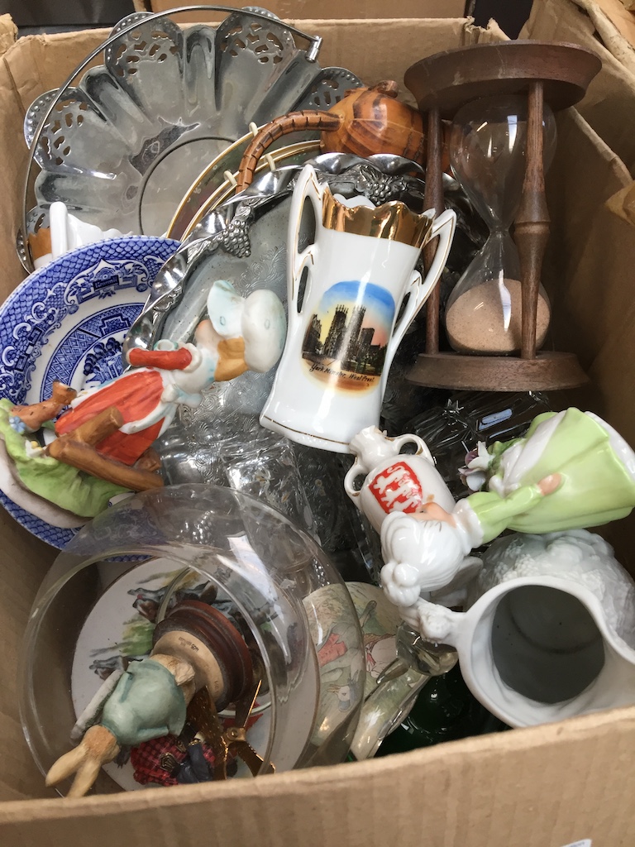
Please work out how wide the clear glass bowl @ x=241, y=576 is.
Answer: 13.6 centimeters.
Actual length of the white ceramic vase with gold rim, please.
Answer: 11.2 centimeters.
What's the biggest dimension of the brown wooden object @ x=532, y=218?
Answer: 15.0 centimeters.
